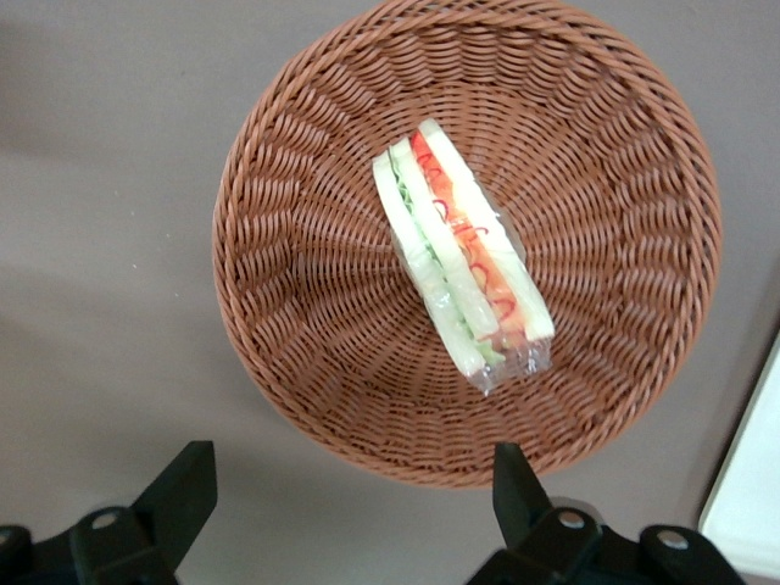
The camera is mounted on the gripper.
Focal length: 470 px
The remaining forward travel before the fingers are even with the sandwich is 6.3cm.
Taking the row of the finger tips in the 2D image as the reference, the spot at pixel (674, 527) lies below it.
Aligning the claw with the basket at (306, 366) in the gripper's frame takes 4.6cm left and 2.0cm down.
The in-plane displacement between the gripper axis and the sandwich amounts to 4.4cm right and 6.4cm up.
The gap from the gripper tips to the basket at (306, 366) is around 16.7cm.
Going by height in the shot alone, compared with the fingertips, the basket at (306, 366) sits higher.
